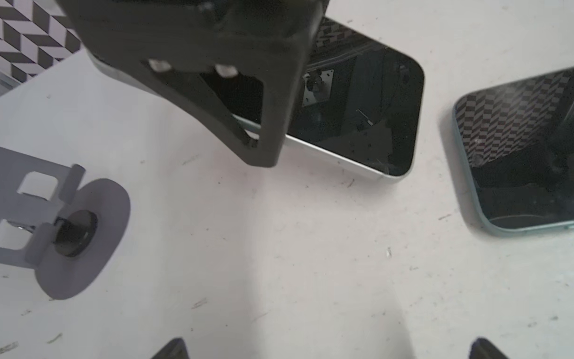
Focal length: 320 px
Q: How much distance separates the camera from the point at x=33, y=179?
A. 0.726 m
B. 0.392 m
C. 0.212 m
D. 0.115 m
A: C
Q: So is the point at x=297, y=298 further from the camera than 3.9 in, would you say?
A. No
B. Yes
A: B
